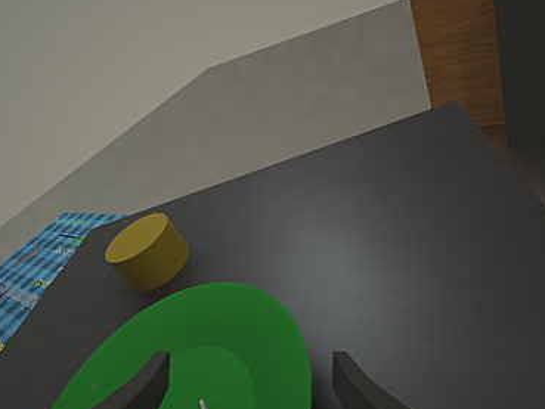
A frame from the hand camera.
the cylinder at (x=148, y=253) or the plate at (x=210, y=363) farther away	cylinder
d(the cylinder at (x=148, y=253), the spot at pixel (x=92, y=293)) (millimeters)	97
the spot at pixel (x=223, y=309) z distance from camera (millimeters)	224
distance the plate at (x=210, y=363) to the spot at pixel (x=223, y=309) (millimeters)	32
